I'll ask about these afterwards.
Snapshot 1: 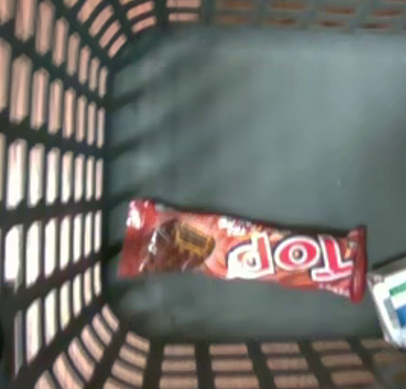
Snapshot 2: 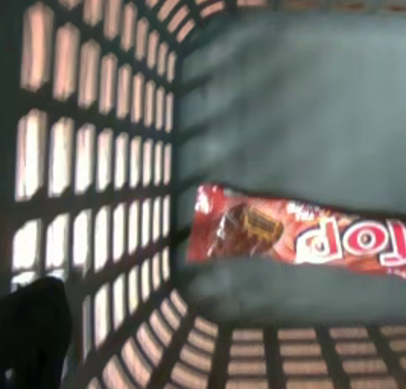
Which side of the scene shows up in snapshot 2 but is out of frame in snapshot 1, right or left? left
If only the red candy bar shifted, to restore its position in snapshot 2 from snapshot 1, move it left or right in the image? right
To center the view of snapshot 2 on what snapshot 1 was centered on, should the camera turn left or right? right
